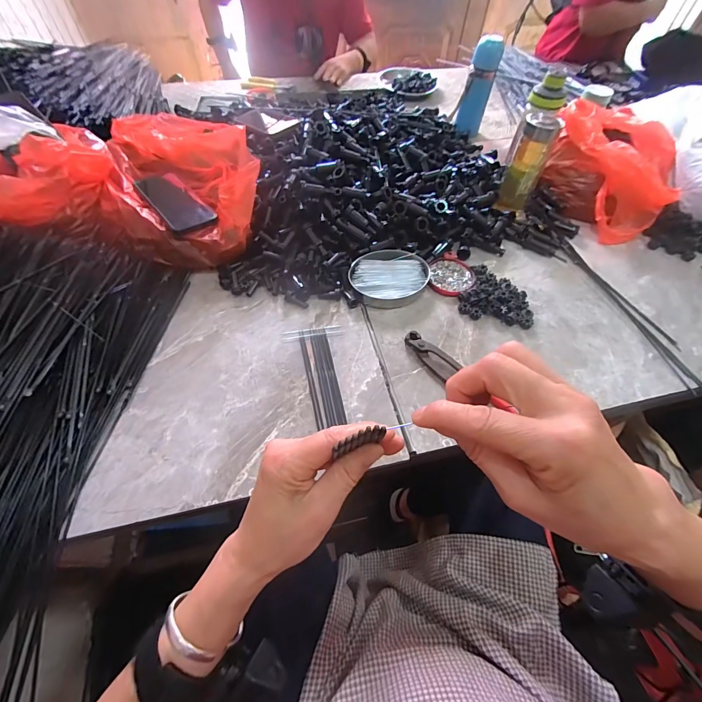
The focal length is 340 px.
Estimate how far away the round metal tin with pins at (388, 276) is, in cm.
58.1
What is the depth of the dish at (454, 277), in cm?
59.3
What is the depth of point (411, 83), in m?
1.014
